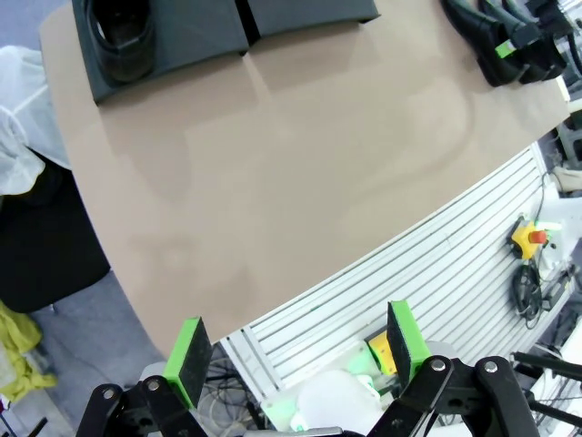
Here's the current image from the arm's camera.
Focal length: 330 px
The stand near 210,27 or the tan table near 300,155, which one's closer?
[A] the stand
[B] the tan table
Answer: [A]
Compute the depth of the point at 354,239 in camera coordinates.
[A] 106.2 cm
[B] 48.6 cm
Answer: [B]
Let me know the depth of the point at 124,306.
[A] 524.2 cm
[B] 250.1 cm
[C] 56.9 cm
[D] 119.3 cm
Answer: [D]
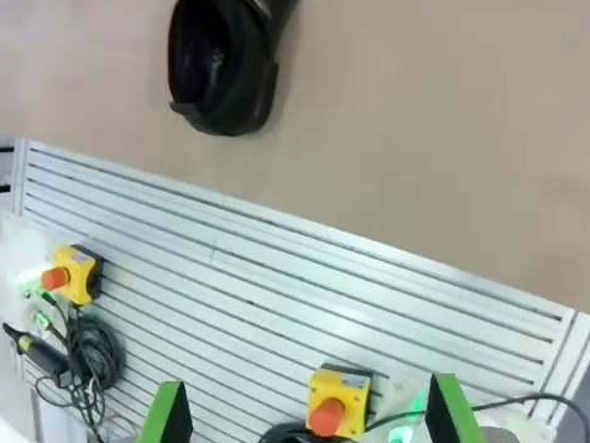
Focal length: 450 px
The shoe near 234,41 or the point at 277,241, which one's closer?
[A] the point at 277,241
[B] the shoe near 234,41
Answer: [B]
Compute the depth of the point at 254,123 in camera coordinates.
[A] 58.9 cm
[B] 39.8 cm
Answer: [B]
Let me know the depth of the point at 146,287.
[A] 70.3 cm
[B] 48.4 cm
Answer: [A]
